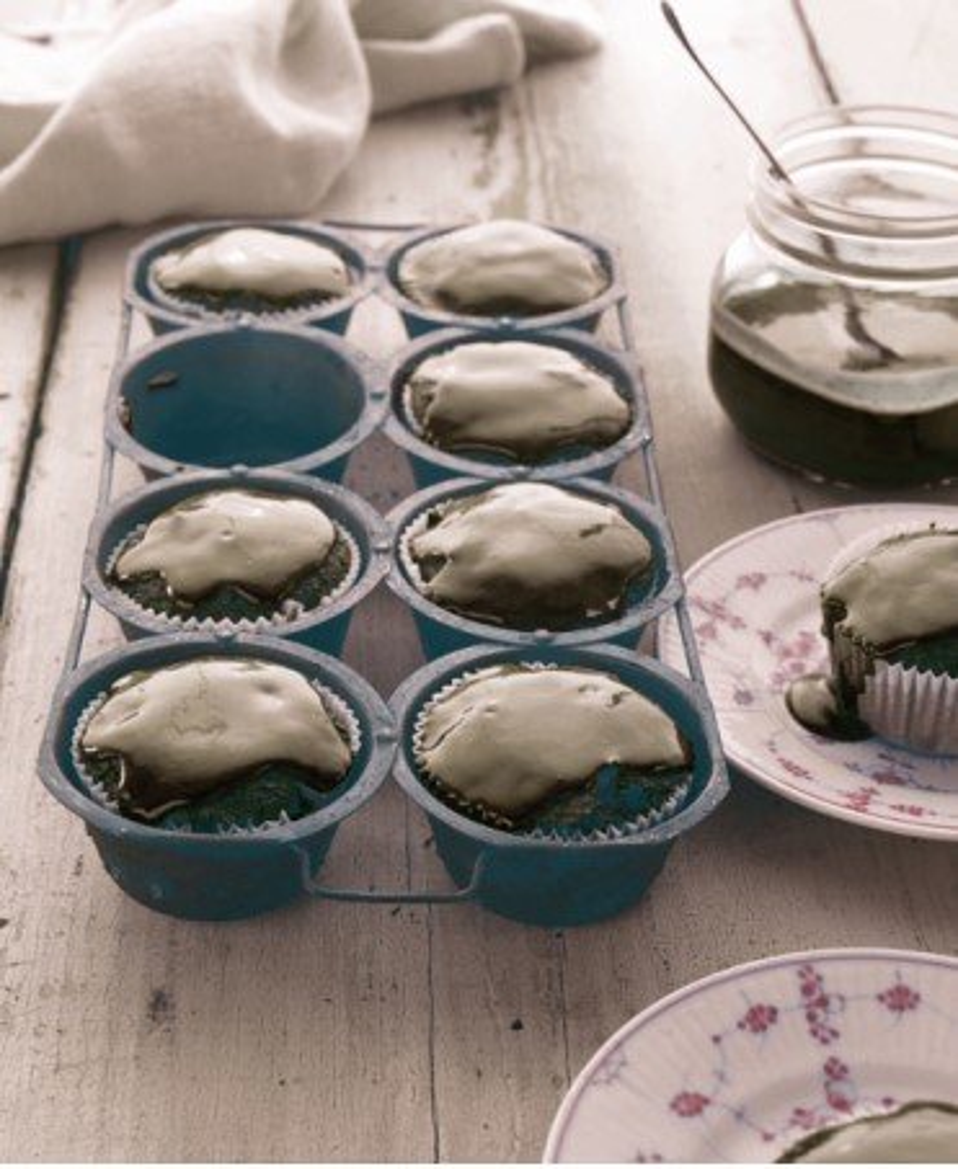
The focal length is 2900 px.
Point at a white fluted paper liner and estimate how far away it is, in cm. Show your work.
Location: (280, 821)
Opposite edges: (76, 767), (360, 736)
Span in pixels = sqrt((360 - 76)^2 + (767 - 736)^2) = 286 px
True span ≈ 7.0 cm
Depth = focal length * true span / span in pixels = 2900 * 7.0 / 286 = 71.0 cm
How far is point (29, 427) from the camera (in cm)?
88.9
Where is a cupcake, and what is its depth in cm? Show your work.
Location: (551, 752)
Opposite edges: (414, 734), (688, 770)
Span in pixels = sqrt((688 - 414)^2 + (770 - 734)^2) = 276 px
True span ≈ 6.6 cm
Depth = focal length * true span / span in pixels = 2900 * 6.6 / 276 = 69.3 cm
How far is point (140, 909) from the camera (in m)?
0.702
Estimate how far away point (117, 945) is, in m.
0.693
